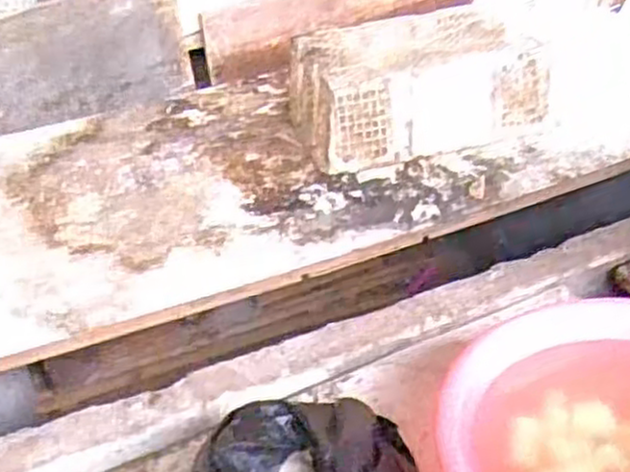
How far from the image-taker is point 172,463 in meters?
0.891

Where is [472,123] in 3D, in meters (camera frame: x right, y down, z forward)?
(0.292, -0.208, 1.403)

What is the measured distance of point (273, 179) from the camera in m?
1.353

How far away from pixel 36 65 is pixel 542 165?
1.033 metres

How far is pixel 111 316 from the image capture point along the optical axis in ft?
3.422

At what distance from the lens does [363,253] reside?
3.691 ft

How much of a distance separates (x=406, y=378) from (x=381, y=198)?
38.6 cm

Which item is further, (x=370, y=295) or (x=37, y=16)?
(x=370, y=295)

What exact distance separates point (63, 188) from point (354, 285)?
864 millimetres

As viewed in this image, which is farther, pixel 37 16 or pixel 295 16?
pixel 295 16

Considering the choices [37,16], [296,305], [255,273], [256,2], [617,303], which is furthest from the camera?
[296,305]

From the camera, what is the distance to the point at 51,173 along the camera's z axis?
1425 mm

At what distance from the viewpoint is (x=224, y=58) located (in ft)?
5.730

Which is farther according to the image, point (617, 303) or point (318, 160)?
point (318, 160)

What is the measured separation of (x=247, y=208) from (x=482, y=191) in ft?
1.298

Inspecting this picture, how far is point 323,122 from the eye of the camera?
4.464 feet

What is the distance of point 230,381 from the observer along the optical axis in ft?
3.216

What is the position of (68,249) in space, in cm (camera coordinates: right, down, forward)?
(-39.1, 2.1, 119.7)

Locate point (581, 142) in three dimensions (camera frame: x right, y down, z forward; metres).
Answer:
(0.489, -0.171, 1.394)

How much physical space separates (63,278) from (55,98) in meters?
0.637

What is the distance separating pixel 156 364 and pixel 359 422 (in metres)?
1.032

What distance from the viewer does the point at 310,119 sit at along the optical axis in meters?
1.459

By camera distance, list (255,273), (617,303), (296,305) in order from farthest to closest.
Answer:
1. (296,305)
2. (255,273)
3. (617,303)
